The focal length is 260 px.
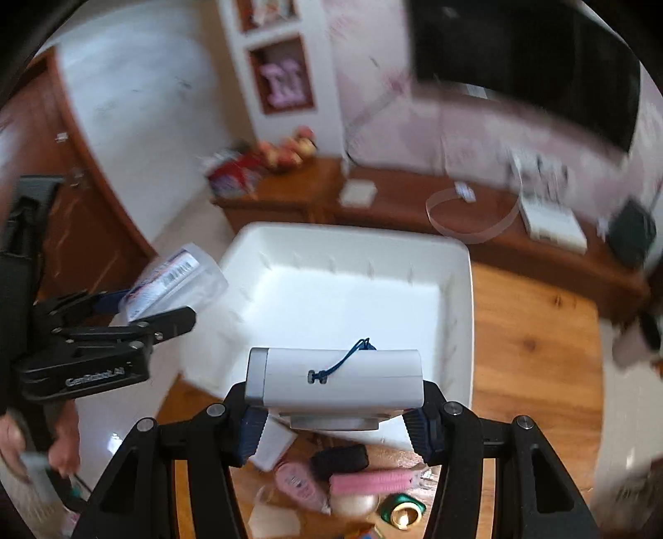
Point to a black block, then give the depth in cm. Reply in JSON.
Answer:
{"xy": [339, 458], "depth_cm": 22.3}

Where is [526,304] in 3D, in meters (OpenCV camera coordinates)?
(0.300, 0.019, 0.320)

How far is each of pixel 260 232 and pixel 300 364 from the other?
0.32 meters

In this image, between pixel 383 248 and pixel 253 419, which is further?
pixel 383 248

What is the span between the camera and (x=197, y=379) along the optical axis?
273mm

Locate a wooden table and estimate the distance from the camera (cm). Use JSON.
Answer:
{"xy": [530, 344], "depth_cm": 28.2}

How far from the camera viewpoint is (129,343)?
100 millimetres

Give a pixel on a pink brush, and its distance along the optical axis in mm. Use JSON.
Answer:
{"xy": [373, 483], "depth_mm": 191}

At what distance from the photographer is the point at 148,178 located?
1.40m

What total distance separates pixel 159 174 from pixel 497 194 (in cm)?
222.8

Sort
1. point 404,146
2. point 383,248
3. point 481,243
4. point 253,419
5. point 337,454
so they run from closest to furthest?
point 253,419, point 337,454, point 383,248, point 481,243, point 404,146

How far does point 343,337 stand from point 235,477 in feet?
0.76

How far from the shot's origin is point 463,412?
0.07 m

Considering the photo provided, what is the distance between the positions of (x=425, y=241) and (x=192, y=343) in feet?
1.03

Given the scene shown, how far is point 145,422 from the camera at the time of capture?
6.1cm

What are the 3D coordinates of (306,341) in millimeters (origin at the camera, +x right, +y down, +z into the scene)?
(-39, 64, 335)

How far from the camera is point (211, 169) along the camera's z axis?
0.81 m

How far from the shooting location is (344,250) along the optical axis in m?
0.35

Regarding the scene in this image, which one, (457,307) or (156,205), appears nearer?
(457,307)

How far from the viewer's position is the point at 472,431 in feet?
0.20
